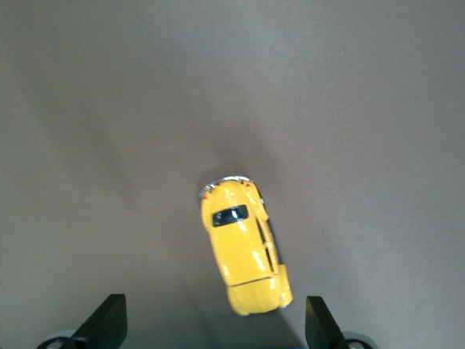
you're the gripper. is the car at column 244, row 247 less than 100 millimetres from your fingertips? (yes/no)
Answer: yes
